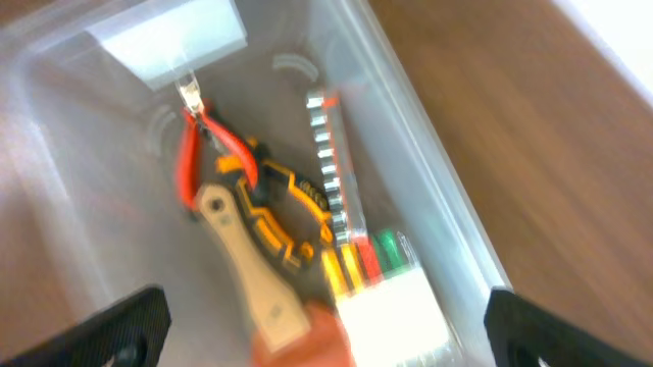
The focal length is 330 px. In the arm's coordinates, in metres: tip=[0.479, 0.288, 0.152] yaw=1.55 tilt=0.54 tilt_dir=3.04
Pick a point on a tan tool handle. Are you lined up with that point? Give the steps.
Tan tool handle: at (278, 314)
Where the gripper would land: (313, 251)
Gap right in the picture ≈ -0.025 m
Gap up in the picture ≈ -0.045 m
Picture right, in the arm's axes = (cos(yaw), sin(yaw)) = (cos(1.55), sin(1.55)) = (0.021, 1.000)
Picture up, in the arm's axes = (-sin(yaw), cos(yaw)) = (-1.000, 0.021)
Move = gap right * picture right + gap up * picture up = -0.025 * (0.021, 1.000) + (-0.045) * (-1.000, 0.021) = (0.044, -0.026) m
Goal = tip + move = (0.479, 0.288) + (0.044, -0.026) = (0.523, 0.262) m
Distance to move = sqrt(0.044^2 + (-0.026)^2) = 0.051 m
Lined up (within 0.02 m)? 0.051 >= 0.02, so no
